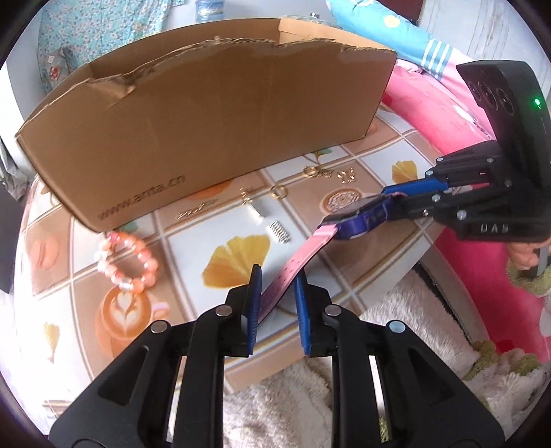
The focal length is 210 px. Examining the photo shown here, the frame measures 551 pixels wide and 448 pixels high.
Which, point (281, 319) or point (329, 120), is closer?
point (281, 319)

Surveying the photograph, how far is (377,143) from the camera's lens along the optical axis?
22.0 cm

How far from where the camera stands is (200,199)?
16.0 centimetres

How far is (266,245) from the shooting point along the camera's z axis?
14.3 cm

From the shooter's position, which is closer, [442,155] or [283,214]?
[283,214]

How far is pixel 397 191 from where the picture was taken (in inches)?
6.03

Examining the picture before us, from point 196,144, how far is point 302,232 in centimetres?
9.5

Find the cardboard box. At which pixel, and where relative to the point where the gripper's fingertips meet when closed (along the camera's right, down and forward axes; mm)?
(207, 131), offset (-44, -91, -9)

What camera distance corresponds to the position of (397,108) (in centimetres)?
27.9

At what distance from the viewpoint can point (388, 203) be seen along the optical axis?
12.2 centimetres

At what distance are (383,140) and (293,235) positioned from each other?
0.584ft

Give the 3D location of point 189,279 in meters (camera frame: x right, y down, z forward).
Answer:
(-0.057, 0.039, 0.125)

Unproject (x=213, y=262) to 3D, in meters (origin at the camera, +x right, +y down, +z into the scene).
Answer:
(-0.042, 0.028, 0.133)

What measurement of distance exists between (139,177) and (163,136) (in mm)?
34

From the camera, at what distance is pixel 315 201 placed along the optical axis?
16.6 cm

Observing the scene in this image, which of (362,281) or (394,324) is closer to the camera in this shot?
(394,324)

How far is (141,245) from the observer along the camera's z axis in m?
0.127

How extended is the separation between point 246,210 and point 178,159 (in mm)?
62
